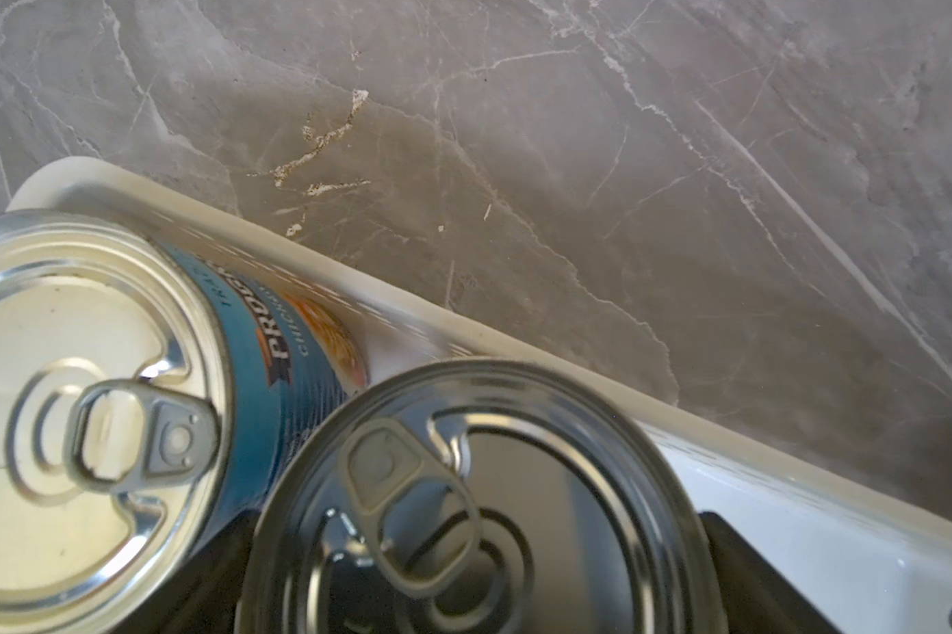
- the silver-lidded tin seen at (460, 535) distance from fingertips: 17mm
